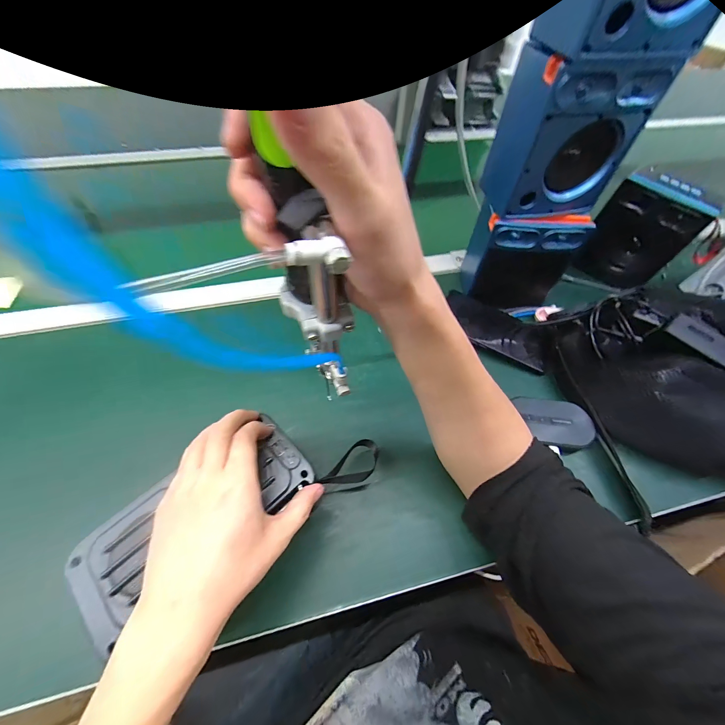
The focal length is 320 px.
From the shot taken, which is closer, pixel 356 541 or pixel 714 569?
pixel 356 541

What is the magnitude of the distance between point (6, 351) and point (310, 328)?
70.2 cm

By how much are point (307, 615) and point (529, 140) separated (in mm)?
504

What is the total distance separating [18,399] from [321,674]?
0.69 m

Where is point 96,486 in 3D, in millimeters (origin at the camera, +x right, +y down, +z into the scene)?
(-565, 264, 674)

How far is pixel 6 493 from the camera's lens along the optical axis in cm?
58.0

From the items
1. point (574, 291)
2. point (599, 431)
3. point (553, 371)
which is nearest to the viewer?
point (599, 431)

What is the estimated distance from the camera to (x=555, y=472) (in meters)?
0.27

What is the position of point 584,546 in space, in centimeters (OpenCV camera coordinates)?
(15.8, 13.1, 22.6)

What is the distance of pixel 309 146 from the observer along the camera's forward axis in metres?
0.10

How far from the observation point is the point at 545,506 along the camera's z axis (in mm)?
251

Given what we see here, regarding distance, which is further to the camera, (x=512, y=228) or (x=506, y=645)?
(x=512, y=228)

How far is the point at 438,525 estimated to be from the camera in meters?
0.32

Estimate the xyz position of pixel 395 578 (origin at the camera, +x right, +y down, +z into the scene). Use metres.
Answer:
(0.033, 0.212, 0.311)

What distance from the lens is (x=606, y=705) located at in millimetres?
176

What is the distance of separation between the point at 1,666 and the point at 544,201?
1096mm

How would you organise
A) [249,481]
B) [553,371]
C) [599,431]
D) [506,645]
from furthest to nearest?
1. [553,371]
2. [599,431]
3. [506,645]
4. [249,481]

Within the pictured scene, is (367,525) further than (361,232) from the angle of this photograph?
Yes

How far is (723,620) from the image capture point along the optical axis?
163mm

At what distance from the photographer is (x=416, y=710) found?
294 millimetres

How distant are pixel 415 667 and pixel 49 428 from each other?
76.2 cm

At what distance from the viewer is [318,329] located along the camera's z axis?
18.6cm

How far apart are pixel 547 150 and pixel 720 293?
14.86 inches
